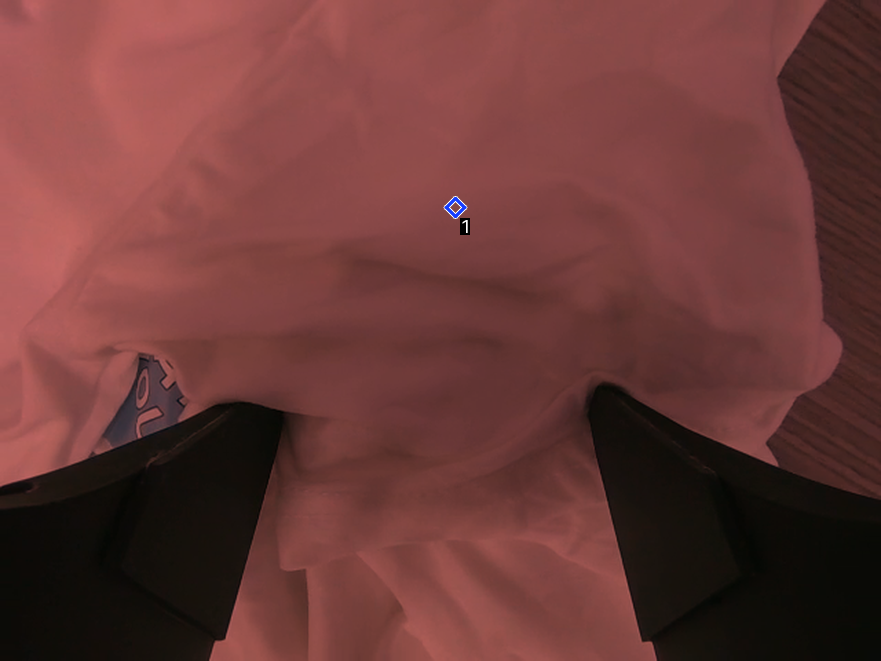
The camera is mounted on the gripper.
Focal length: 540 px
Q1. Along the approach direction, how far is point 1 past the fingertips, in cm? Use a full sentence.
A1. The forward offset of point 1 from the gripper's fingertips along the gripper's axis is 1.9 centimetres.

